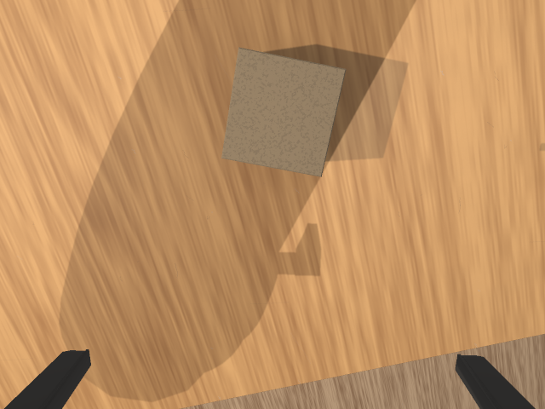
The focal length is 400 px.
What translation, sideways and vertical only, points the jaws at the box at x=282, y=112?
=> right: 0.5 cm; up: 5.3 cm
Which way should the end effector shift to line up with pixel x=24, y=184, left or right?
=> left
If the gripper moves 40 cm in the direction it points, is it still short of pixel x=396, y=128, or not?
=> no
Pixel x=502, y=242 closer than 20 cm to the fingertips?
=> no
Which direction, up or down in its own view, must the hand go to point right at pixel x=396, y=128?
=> up
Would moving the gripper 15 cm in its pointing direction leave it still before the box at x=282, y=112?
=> yes
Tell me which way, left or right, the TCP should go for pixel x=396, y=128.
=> right
